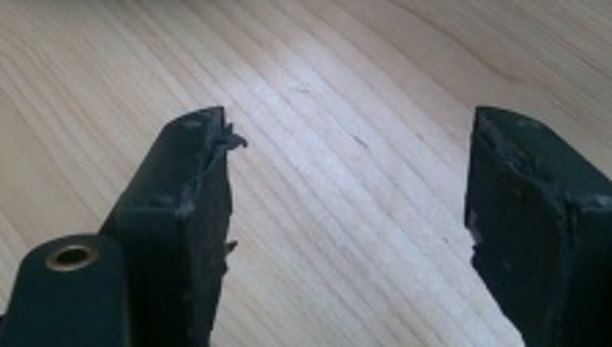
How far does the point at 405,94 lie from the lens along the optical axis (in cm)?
18.0

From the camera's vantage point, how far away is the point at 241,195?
0.17 meters

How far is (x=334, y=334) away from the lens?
15.6 cm

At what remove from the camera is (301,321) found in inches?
6.21

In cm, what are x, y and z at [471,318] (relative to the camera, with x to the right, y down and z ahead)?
(4.2, 3.6, 15.4)

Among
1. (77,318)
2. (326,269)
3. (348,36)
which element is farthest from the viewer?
(348,36)

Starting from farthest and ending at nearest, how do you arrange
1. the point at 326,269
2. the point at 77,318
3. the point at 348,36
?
the point at 348,36
the point at 326,269
the point at 77,318

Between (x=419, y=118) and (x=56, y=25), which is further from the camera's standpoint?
(x=56, y=25)

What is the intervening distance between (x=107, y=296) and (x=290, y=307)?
10.0 cm

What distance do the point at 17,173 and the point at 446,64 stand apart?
136mm

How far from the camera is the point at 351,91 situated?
7.16 inches

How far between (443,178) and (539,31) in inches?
2.35

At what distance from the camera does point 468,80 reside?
0.590 feet

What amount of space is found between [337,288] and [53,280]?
103mm

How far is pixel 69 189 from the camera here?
0.18 meters

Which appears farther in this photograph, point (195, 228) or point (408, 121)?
point (408, 121)

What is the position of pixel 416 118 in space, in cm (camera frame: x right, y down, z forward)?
(3.3, -1.6, 17.6)

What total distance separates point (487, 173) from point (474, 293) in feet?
0.24

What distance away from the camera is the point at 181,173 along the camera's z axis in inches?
3.12

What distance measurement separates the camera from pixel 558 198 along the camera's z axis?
0.241ft

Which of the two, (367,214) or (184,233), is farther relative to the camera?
(367,214)

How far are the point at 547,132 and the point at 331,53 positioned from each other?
10.7 cm

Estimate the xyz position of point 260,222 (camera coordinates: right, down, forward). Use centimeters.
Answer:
(-1.3, 1.4, 16.9)
